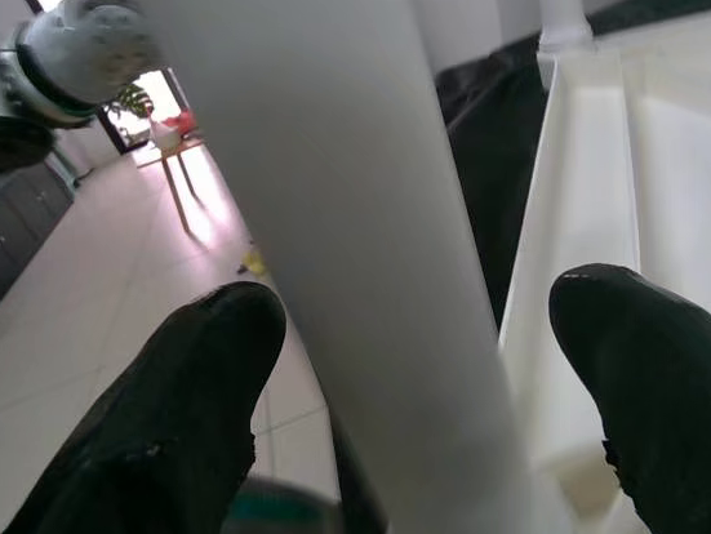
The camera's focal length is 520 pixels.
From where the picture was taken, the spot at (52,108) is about 32.5 cm away.
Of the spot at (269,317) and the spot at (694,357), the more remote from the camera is the spot at (269,317).
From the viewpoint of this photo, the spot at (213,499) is 7.2 cm away.
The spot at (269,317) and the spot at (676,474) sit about 6.3 cm from each other.
